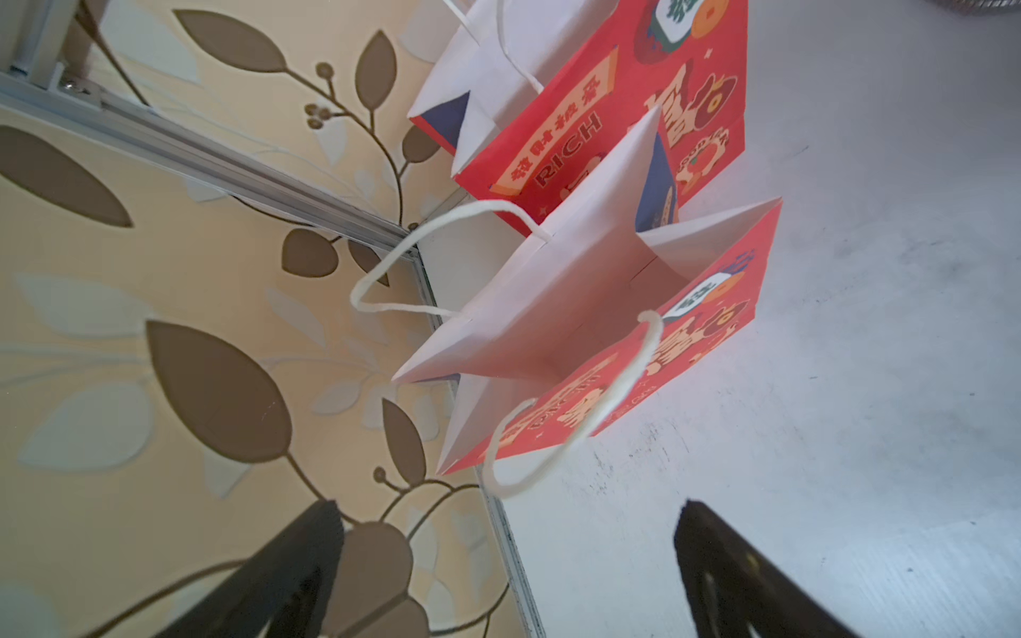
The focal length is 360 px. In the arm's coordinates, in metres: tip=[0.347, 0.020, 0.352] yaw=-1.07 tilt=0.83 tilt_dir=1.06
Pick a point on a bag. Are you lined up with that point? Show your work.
Bag: at (664, 54)
Where the gripper would land if it went straight down: (667, 428)
Offset right in the image ~ 0.043 m
Offset up in the image ~ 0.236 m
Image right, in the arm's axes = (cos(yaw), sin(yaw)) = (cos(-1.07), sin(-1.07)) = (0.480, -0.877)
Image up, in the arm's axes = (-sin(yaw), cos(yaw)) = (0.877, 0.480)
Move = offset right * image right + offset up * image up = 0.043 * (0.480, -0.877) + 0.236 * (0.877, 0.480) = (0.228, 0.076) m
Goal = tip + move = (0.347, 0.020) + (0.228, 0.076) = (0.575, 0.096) m
Length of the move = sqrt(0.228**2 + 0.076**2) = 0.240 m
Lined up (within 0.02 m)? 0.240 >= 0.02, so no
